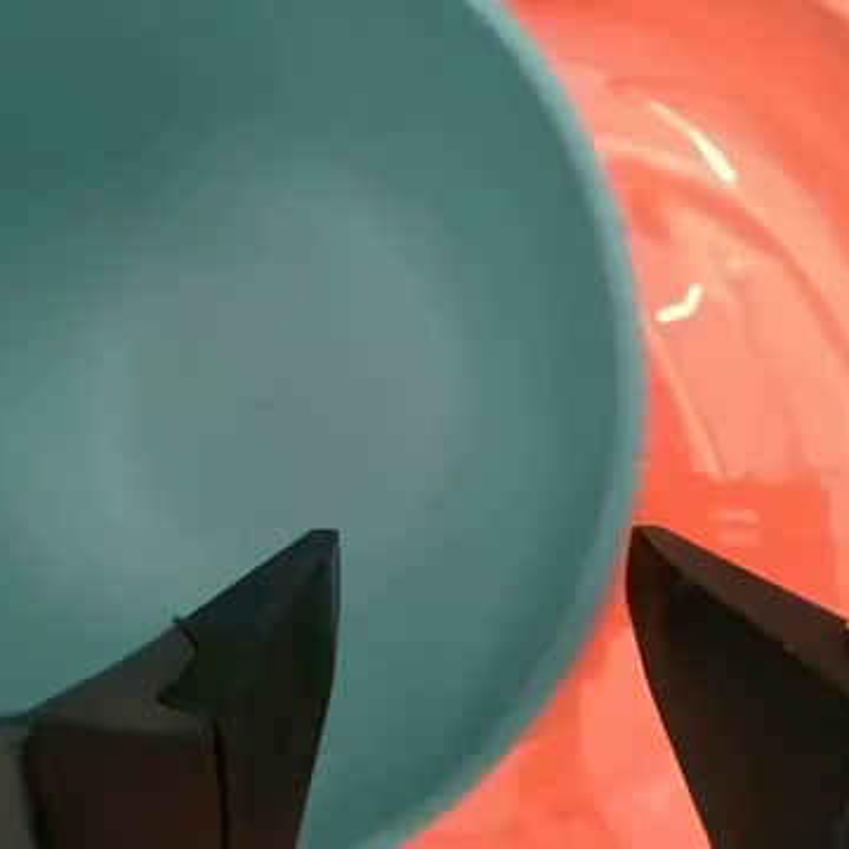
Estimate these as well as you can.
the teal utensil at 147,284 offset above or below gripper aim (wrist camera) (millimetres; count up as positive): 25
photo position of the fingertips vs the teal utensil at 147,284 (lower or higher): lower
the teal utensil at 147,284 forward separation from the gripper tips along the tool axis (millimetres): 80
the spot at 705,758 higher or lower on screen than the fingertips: lower
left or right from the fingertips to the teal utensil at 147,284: left
